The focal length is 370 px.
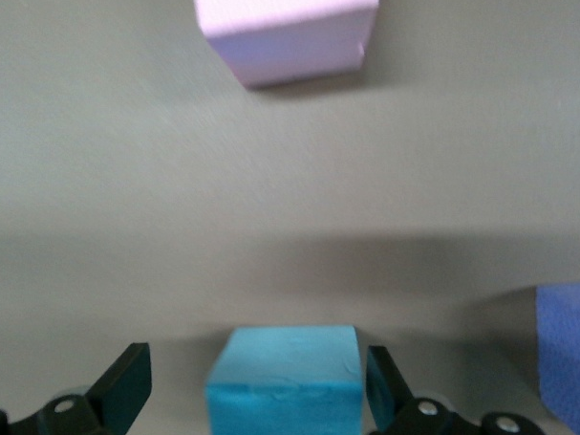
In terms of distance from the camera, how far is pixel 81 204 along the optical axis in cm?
20.5

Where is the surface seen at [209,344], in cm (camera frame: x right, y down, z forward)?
(-4.5, 7.1, 20.4)

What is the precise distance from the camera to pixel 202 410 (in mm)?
207

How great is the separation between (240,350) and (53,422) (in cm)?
8.4

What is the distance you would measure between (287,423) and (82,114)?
7.36 inches

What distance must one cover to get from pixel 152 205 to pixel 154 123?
0.044 m

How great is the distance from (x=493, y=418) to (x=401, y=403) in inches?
0.98

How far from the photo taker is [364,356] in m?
0.194

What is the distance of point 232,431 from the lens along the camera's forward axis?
13.7 cm

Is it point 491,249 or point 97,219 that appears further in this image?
point 97,219

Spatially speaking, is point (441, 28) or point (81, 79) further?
point (81, 79)

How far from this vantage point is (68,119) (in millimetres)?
203

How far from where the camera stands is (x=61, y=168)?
0.205 meters

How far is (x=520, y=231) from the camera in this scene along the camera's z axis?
0.183m

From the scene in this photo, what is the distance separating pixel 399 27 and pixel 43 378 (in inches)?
10.93

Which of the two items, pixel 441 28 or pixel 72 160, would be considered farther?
pixel 72 160

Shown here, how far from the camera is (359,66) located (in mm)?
182

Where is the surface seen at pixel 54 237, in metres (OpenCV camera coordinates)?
(-0.134, 0.011, 0.208)

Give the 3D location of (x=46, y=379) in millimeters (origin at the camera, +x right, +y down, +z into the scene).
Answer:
(-145, 96, 215)

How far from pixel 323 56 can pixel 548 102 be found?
0.367 ft

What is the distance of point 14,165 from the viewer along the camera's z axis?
20.8 cm
